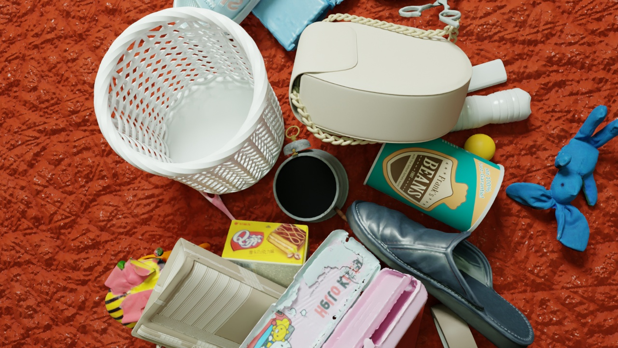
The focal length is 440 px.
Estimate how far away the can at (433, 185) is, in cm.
57.3
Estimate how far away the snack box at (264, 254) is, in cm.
58.9
